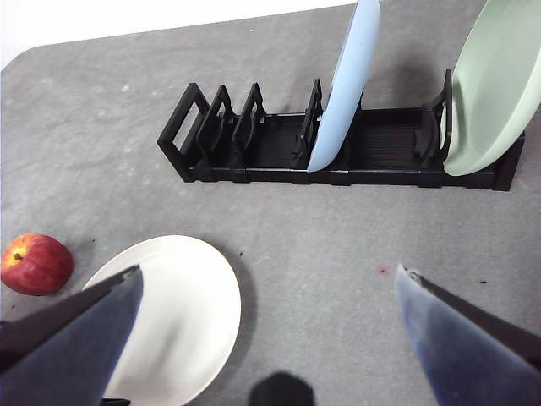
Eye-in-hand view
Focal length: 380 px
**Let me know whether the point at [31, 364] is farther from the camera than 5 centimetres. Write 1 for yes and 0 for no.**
1

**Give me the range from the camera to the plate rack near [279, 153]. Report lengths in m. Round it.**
approximately 0.51 metres

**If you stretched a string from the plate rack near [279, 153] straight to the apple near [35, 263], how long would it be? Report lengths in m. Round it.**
approximately 0.32 metres

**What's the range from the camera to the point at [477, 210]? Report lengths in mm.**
approximately 398 millimetres

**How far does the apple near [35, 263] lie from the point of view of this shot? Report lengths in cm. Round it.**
approximately 43 centimetres

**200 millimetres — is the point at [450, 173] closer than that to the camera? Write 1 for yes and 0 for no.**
0

